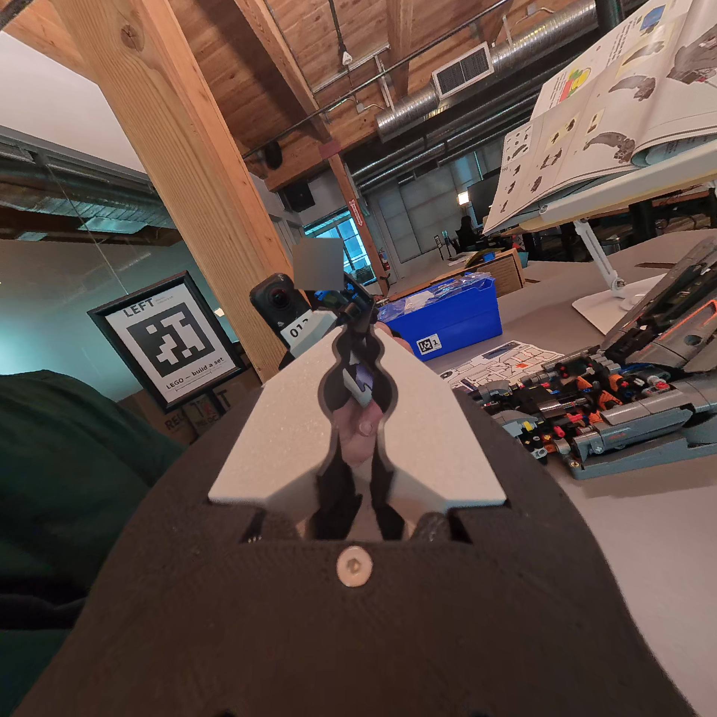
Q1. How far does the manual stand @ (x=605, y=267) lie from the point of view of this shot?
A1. around 472 millimetres

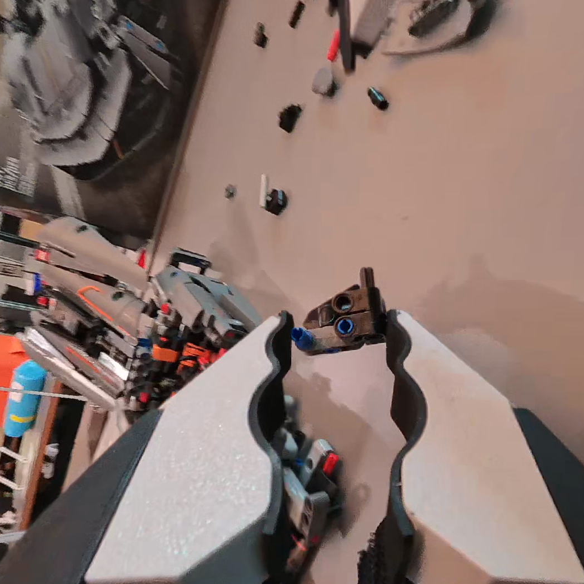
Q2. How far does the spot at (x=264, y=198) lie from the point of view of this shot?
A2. around 315 millimetres

